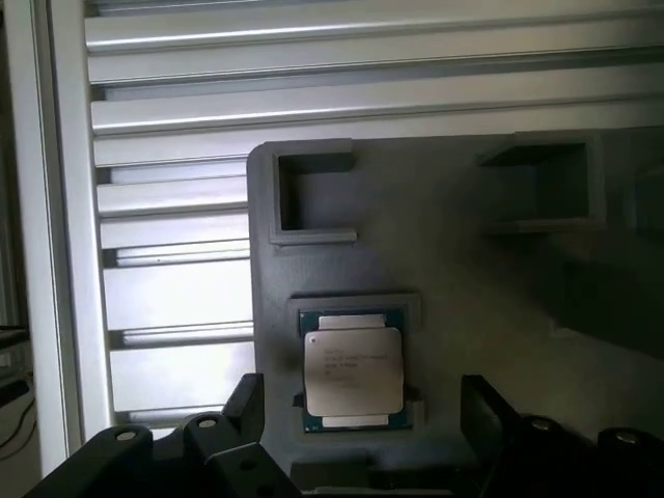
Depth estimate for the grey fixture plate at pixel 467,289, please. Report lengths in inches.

7.4 inches.

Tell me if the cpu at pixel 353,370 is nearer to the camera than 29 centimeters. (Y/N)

Y.

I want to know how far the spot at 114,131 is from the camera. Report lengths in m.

0.193 meters.

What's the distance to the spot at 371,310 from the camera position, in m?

0.175 meters.

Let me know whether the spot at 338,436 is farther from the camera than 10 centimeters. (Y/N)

Y.

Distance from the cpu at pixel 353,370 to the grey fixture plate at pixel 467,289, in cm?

6.4 centimeters.

